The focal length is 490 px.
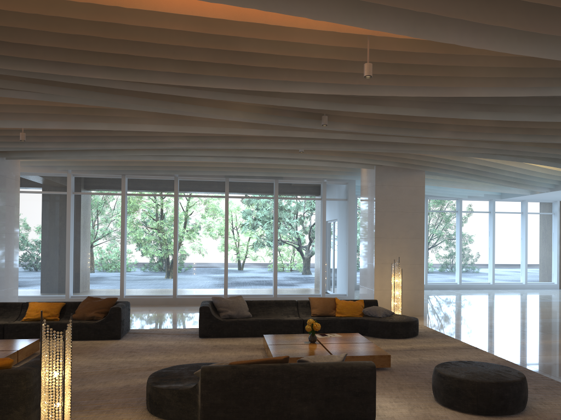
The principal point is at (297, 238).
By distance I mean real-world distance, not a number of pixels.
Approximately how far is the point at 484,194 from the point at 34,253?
50.8 feet

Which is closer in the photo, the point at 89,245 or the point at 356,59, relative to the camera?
the point at 356,59

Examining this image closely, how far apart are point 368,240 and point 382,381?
20.4ft

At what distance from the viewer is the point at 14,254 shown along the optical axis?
11271 millimetres

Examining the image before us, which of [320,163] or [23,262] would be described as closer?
[320,163]

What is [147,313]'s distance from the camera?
38.4 feet

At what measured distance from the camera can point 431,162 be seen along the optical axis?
37.9 feet

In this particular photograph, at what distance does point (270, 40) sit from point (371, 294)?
776cm

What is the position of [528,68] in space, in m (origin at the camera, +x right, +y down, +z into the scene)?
(2.65, -1.94, 5.55)

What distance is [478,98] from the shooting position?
6.61 meters

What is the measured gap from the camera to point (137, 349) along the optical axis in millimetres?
7712

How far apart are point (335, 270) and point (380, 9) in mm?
10520

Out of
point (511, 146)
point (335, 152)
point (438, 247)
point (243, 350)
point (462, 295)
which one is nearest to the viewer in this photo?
point (243, 350)

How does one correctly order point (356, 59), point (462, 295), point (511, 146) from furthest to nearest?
point (462, 295) → point (511, 146) → point (356, 59)

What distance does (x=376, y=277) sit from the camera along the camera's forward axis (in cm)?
1155

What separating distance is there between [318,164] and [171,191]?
462 cm

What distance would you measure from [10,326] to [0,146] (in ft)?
11.5

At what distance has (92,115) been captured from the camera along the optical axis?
7454mm

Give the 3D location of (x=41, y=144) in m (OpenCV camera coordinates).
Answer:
(-4.86, -1.78, 9.23)

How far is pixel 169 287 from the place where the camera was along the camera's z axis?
13.4 m

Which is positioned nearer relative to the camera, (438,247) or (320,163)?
(320,163)

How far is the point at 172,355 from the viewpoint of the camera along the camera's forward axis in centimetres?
736

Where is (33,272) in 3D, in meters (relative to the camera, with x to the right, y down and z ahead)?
(-7.00, 0.90, 12.88)
